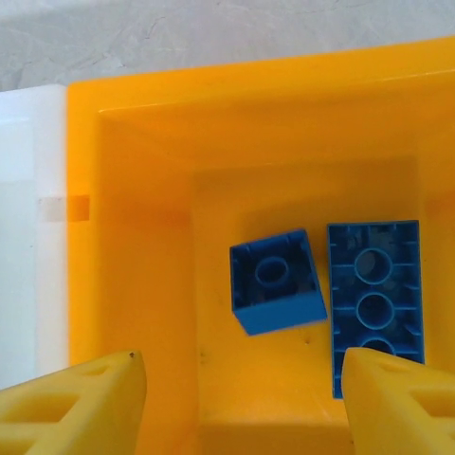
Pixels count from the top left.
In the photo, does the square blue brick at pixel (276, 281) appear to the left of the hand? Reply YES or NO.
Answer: NO.
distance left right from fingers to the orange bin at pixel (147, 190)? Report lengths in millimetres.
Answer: 31 millimetres to the left.
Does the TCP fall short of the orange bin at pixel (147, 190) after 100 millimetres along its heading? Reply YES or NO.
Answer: NO.
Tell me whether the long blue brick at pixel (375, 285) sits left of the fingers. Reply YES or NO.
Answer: NO.
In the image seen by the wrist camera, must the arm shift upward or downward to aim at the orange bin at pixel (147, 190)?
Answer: Up.
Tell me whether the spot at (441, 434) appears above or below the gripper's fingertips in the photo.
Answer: Below.
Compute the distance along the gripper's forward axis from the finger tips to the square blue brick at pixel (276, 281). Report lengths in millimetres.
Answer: Approx. 47 millimetres.
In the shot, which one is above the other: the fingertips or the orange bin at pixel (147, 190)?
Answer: The orange bin at pixel (147, 190).
